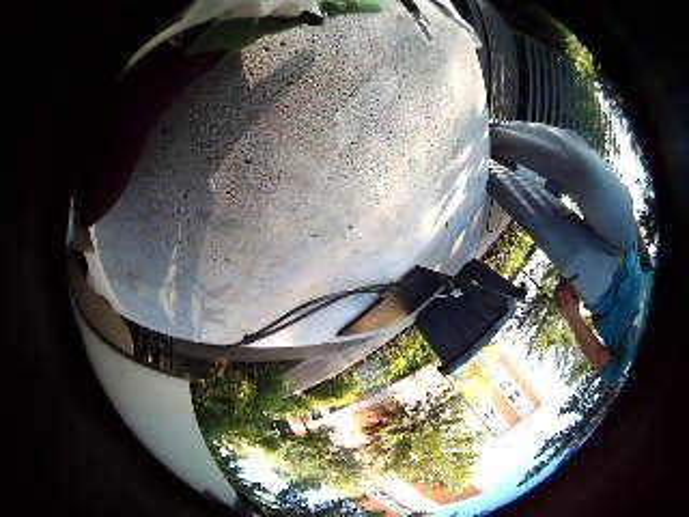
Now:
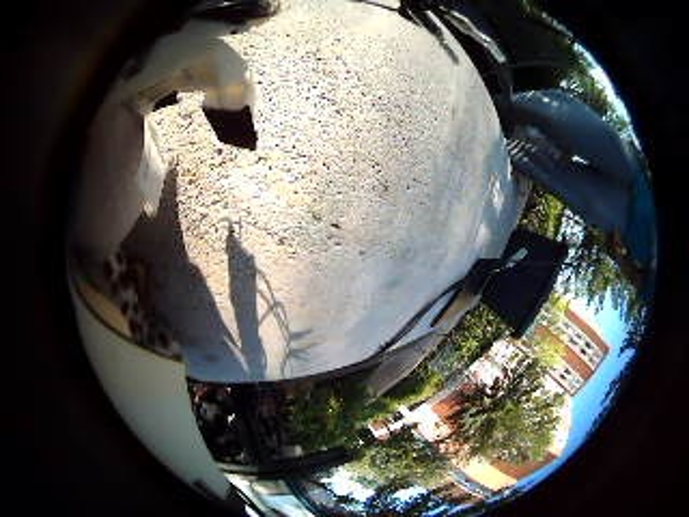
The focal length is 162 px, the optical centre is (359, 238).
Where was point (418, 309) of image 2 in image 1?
[303, 301]
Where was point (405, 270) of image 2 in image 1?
[251, 206]
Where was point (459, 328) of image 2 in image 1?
[392, 344]
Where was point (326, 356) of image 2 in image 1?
[163, 309]
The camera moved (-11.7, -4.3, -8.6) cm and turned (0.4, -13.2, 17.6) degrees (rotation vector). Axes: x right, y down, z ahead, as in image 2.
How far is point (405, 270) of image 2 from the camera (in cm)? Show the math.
Same point in image 1: (251, 206)
Lens distortion: too large to triangulate
Estimated depth ≈ 20.5 cm
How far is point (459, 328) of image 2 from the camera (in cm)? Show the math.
Same point in image 1: (392, 344)
Lens distortion: too large to triangulate
Estimated depth ≈ 354.8 cm
